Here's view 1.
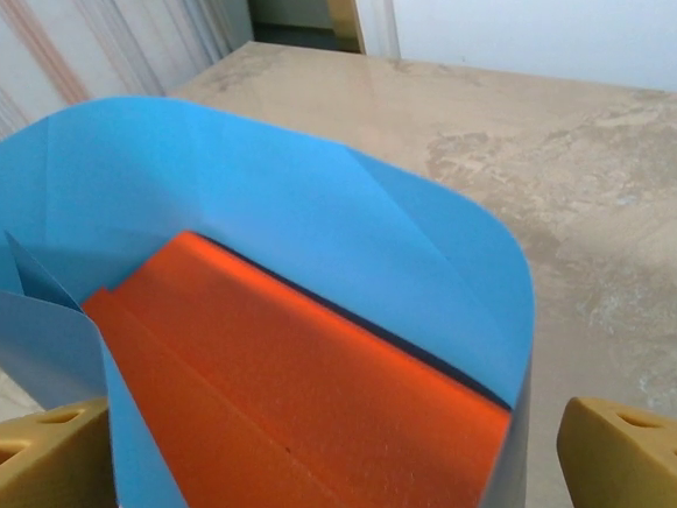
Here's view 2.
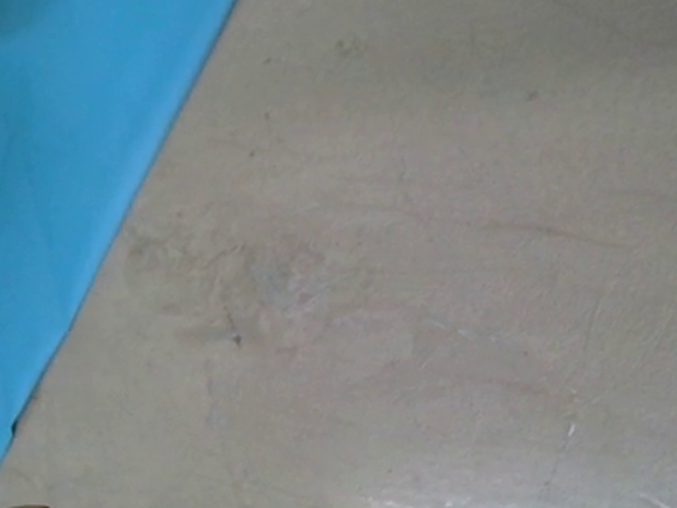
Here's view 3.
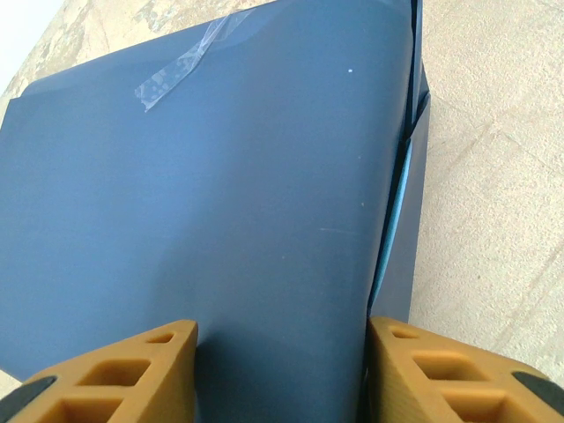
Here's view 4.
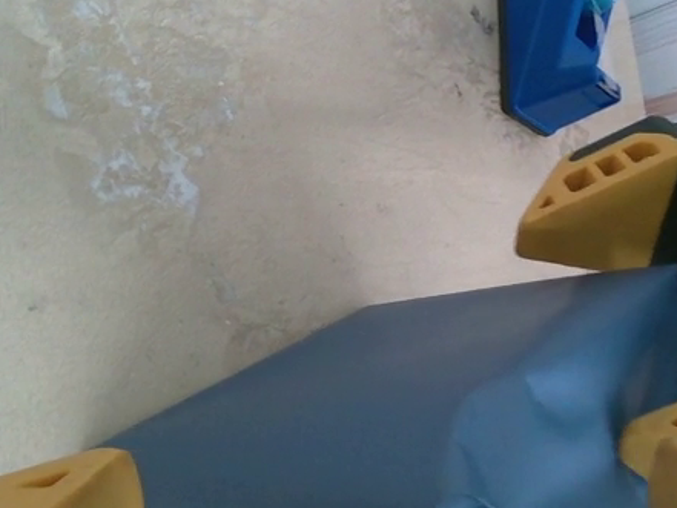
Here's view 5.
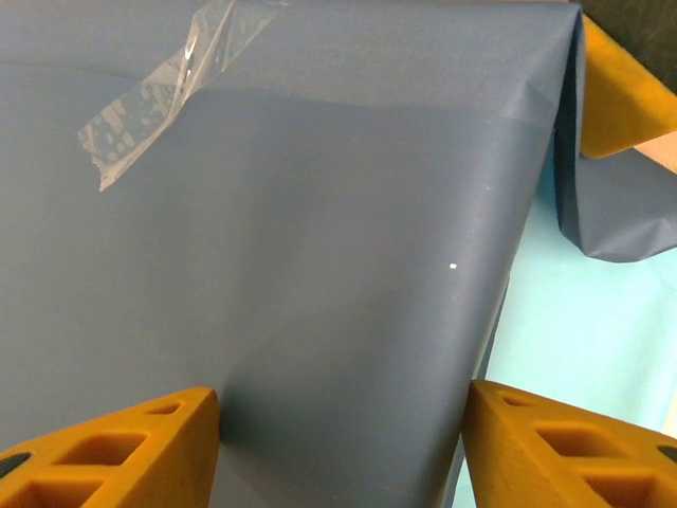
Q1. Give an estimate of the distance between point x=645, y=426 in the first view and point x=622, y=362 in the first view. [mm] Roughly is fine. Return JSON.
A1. {"result_mm": 214}

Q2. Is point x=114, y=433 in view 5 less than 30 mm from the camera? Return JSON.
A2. {"result": false}

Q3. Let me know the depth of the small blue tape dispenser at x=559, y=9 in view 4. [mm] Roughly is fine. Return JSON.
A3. {"result_mm": 401}

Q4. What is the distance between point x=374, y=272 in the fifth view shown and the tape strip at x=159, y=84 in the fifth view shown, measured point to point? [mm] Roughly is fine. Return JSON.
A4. {"result_mm": 70}

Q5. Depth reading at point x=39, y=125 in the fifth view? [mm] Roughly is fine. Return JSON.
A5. {"result_mm": 118}

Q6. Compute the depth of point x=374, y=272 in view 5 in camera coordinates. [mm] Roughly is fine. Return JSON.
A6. {"result_mm": 79}

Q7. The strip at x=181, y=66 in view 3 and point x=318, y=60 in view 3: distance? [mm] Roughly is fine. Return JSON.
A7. {"result_mm": 57}

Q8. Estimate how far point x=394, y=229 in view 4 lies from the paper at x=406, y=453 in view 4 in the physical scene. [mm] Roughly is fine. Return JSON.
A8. {"result_mm": 217}

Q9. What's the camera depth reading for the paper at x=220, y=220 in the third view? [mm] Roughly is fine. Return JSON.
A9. {"result_mm": 97}

